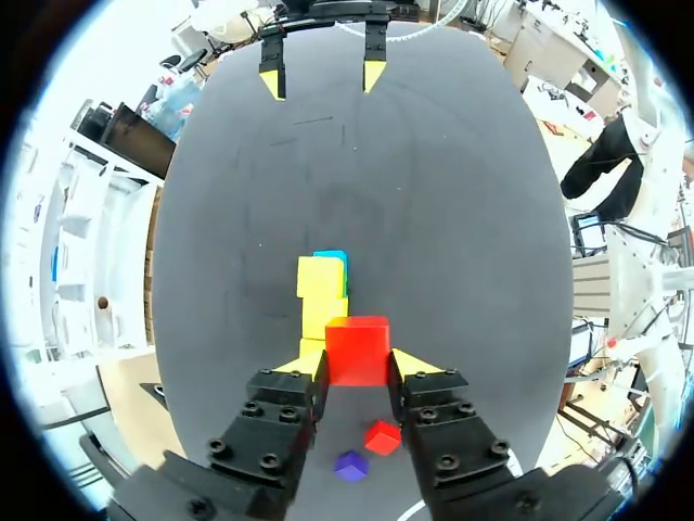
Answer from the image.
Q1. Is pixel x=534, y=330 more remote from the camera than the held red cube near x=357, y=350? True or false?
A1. True.

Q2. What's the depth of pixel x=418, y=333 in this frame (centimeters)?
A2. About 24.2 cm from the camera.

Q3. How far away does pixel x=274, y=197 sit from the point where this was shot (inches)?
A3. I'd estimate 10.6 in.

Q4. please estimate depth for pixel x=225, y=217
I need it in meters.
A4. 0.273 m from the camera.

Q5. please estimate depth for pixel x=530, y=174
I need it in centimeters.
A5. Approximately 24.8 cm.

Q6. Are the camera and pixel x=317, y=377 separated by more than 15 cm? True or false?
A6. False.

